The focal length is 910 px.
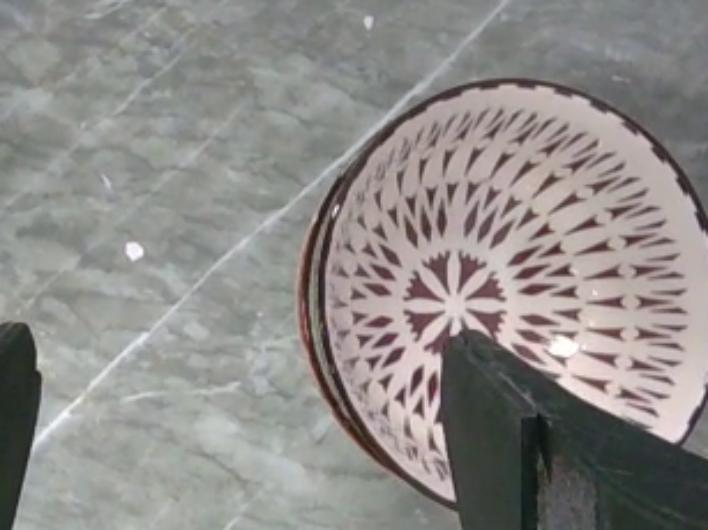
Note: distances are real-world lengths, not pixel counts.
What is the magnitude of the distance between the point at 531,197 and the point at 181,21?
0.17 metres

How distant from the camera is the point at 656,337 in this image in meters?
0.27

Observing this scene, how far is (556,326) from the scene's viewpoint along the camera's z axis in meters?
0.28

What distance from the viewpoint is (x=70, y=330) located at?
348 mm

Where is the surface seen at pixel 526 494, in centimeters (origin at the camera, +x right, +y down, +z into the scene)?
(1.8, 2.4, 9.9)

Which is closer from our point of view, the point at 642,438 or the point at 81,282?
the point at 642,438

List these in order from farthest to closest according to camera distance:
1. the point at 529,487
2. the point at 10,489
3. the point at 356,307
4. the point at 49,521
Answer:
1. the point at 49,521
2. the point at 356,307
3. the point at 10,489
4. the point at 529,487

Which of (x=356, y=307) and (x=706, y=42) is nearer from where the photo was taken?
(x=356, y=307)

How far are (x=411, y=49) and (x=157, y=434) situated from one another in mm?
182

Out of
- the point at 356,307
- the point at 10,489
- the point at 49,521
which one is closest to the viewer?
the point at 10,489

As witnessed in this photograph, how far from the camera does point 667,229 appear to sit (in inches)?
10.34

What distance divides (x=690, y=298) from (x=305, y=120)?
16.5cm

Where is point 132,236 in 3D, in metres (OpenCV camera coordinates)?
(-0.087, -0.011, 0.352)

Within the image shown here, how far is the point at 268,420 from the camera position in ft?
1.15

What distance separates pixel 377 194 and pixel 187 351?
13.1 centimetres

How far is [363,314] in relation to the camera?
0.26 metres

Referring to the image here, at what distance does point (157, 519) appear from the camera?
1.134ft

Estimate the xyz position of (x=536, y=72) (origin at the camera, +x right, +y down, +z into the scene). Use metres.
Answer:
(0.073, -0.077, 0.369)

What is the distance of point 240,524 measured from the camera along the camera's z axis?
0.35 meters

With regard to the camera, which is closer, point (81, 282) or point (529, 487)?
point (529, 487)

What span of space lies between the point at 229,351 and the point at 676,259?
169mm

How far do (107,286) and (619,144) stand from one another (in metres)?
0.20

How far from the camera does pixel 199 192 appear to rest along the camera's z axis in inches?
13.99
